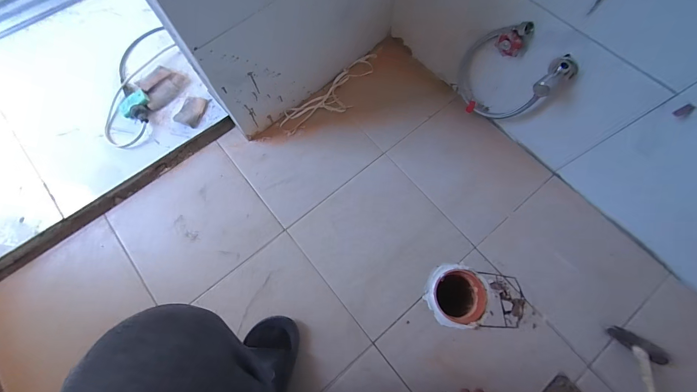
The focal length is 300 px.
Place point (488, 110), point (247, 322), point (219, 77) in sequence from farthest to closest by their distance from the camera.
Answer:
point (488, 110) > point (247, 322) > point (219, 77)

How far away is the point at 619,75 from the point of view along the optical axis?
63.9 cm

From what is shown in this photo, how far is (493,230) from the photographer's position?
68.0 centimetres

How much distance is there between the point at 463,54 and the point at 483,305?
1.878 feet

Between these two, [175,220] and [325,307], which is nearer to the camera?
[325,307]

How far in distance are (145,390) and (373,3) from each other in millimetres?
807

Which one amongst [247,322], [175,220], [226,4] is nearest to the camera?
[226,4]

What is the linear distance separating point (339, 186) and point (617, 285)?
618 mm

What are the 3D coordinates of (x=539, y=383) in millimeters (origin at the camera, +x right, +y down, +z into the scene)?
(369, 363, 571)

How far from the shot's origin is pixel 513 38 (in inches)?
22.43

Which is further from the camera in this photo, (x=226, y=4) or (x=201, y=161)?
(x=201, y=161)

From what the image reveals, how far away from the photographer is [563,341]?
0.593m

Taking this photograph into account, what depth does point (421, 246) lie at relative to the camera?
65.1 centimetres

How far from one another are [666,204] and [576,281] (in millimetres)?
327

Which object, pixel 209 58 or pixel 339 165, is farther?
pixel 339 165

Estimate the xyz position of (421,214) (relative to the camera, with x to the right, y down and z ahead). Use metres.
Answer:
(0.166, 0.042, 0.677)

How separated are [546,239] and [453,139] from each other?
0.314 m

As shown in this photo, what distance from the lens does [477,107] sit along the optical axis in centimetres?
76.9

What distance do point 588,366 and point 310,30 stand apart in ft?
2.876

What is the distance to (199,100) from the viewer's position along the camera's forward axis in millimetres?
758

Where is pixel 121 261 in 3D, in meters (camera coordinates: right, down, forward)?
(-0.499, 0.144, 0.649)

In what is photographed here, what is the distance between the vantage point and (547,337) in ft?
1.936

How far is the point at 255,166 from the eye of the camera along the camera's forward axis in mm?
721
